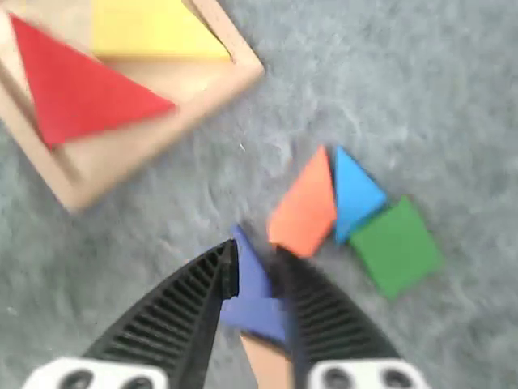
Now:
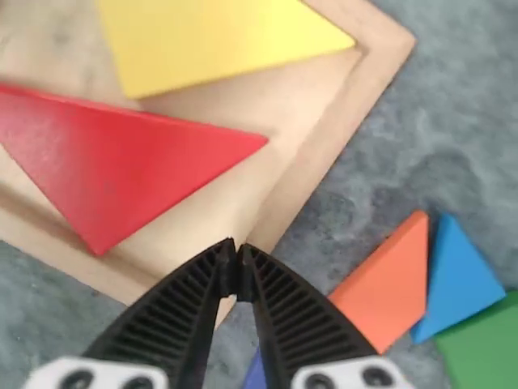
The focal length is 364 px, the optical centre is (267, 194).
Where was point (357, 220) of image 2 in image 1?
[283, 160]
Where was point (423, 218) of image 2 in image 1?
[320, 148]
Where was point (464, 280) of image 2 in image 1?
[357, 189]
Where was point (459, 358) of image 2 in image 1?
[367, 249]
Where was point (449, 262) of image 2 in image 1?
[344, 177]
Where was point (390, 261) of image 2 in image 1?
[304, 180]
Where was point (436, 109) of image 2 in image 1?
[318, 83]
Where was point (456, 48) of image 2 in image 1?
[322, 47]
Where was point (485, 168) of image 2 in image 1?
[357, 116]
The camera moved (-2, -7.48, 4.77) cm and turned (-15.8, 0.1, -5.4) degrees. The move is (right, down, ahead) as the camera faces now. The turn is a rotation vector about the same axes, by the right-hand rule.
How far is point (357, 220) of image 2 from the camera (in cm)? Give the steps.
In image 1: (283, 160)
Lens distortion: small
Without the rotation = (283, 160) rotated by (15.8, -0.1, 5.4) degrees = (292, 55)
Disparity in y = 55 - 220 = -165 px
Pixels from centre = 55 - 194 = -139 px
Depth = (focal length * move down - pixels from centre * move ahead) / disparity = (364 * (-7.48) - (-139) * 4.77) / (-165) = (-2722.72 - (-663.03)) / (-165) = -2059.69 / (-165) = 12.5 cm
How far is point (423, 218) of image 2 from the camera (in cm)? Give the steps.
In image 1: (320, 148)
Lens distortion: small
Without the rotation = (320, 148) rotated by (15.8, -0.1, 5.4) degrees = (333, 45)
Disparity in y = 45 - 218 = -173 px
Pixels from centre = 45 - 194 = -149 px
Depth = (focal length * move down - pixels from centre * move ahead) / disparity = (364 * (-7.48) - (-149) * 4.77) / (-173) = (-2722.72 - (-710.73)) / (-173) = -2011.99 / (-173) = 11.6 cm
